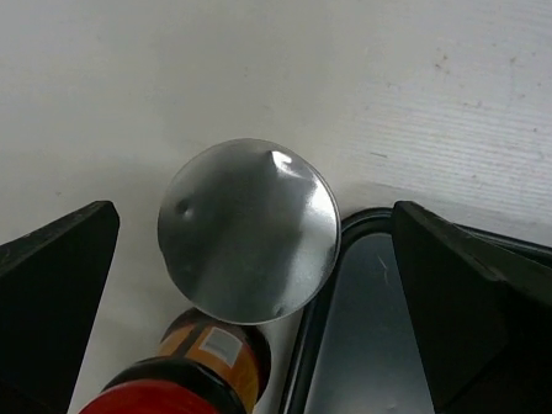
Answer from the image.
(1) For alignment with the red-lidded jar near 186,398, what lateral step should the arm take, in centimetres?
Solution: 2.3 centimetres left
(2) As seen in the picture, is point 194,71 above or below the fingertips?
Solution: above
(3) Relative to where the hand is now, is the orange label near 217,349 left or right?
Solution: left
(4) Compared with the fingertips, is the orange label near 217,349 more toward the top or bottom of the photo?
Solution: bottom
